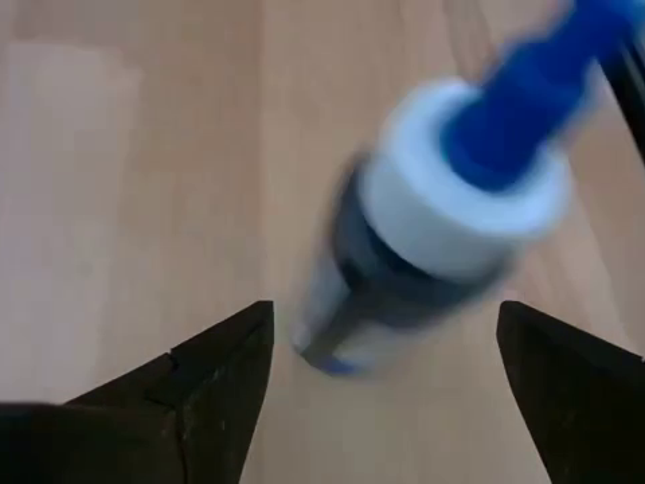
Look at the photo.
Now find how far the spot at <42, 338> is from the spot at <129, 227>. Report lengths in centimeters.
about 4.2 cm
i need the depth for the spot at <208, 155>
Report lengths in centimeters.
about 16.9 cm
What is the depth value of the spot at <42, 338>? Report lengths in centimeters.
about 13.0 cm
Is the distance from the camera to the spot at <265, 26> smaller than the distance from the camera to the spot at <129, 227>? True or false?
false
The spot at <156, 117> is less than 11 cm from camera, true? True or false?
false
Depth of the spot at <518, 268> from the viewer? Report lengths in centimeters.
about 17.7 cm
